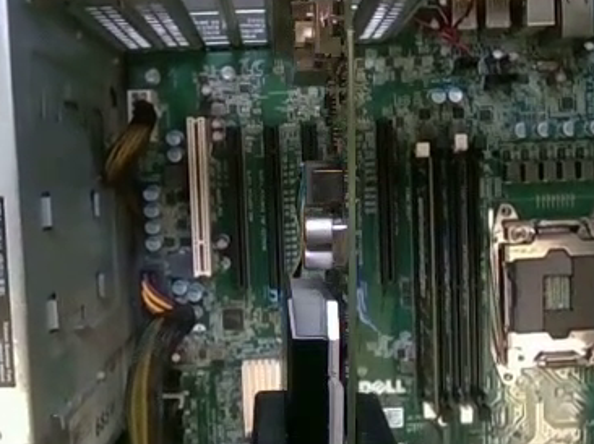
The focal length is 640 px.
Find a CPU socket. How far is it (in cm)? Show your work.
Position in the image: (557, 269)
Endpoints: (557, 219), (561, 365)
Size in pixels = √((561 − 557)² + (365 − 219)²) = 146 px
True size ≈ 8.2 cm
Distance = focal length × true size / size in pixels = 640 × 8.2 / 146 = 35.9 cm
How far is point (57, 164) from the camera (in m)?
0.252
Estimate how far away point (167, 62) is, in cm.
35.2
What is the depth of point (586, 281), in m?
0.355
